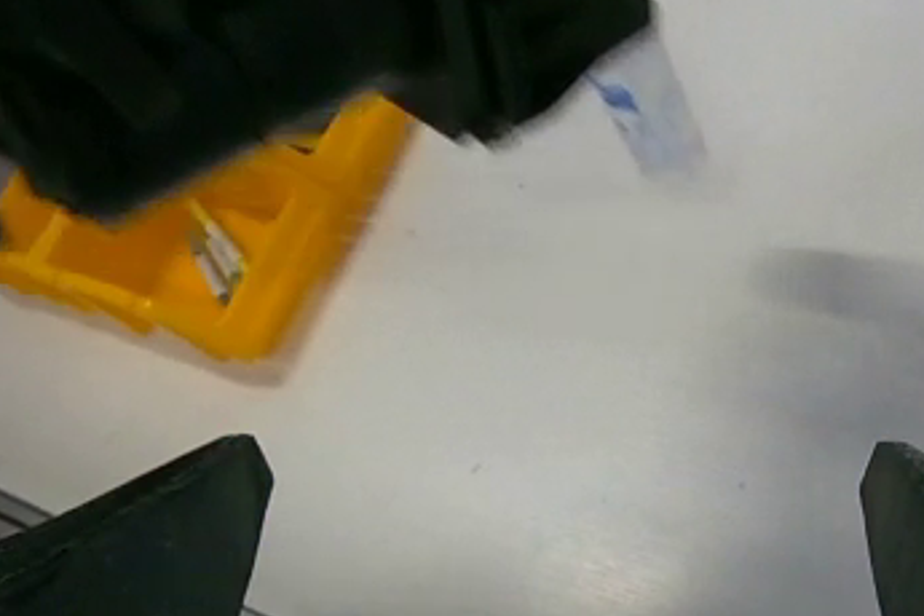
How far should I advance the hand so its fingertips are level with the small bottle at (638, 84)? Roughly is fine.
About 11 in.
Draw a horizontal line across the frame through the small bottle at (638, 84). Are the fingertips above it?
No.
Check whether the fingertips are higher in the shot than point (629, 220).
No.
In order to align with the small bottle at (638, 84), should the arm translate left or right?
That's right.
